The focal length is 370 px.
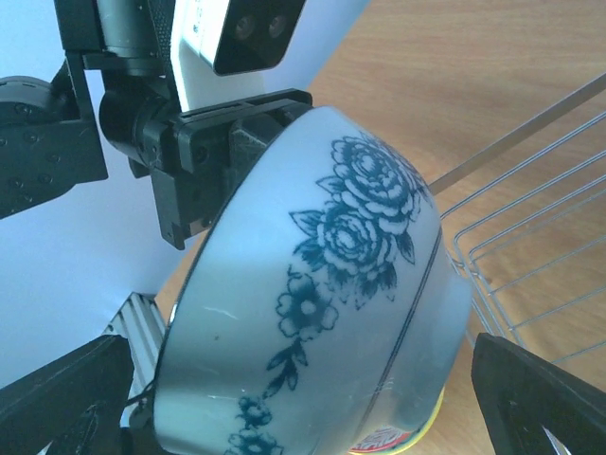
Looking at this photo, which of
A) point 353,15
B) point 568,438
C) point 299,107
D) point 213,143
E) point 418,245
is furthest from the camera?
point 353,15

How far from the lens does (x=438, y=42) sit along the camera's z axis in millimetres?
487

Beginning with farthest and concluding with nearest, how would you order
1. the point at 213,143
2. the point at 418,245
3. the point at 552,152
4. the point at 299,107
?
the point at 552,152, the point at 299,107, the point at 213,143, the point at 418,245

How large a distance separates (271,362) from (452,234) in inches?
12.75

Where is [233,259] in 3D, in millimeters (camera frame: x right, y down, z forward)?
(-13, 7, 73)

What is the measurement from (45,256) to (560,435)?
67.2 cm

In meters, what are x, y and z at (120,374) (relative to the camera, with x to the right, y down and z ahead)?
(-0.044, 0.036, 0.090)

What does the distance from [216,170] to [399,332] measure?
116 mm

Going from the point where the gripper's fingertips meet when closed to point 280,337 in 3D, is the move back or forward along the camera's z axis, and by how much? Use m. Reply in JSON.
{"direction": "back", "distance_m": 0.023}

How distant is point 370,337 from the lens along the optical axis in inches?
3.03

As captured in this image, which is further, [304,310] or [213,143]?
[213,143]

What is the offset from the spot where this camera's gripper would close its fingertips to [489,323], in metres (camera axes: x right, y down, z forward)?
(0.155, 0.047, 0.208)

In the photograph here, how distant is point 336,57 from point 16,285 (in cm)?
62.5

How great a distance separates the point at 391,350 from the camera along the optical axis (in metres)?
0.080

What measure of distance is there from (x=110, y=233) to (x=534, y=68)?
0.629 m

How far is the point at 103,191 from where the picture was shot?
0.579 m

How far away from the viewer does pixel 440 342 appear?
0.289 ft

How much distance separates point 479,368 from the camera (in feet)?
0.302

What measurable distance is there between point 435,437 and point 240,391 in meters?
0.281

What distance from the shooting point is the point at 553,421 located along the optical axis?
0.066 metres

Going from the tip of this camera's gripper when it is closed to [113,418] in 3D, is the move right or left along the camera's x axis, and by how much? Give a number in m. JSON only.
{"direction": "left", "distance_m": 0.044}

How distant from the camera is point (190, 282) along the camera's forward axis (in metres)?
0.073

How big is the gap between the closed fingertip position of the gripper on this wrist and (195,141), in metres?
0.099

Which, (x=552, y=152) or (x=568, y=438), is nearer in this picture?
(x=568, y=438)

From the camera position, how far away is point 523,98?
0.375 meters

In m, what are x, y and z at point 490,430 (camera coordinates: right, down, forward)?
(0.045, 0.049, 0.087)

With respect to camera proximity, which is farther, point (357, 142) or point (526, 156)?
point (526, 156)
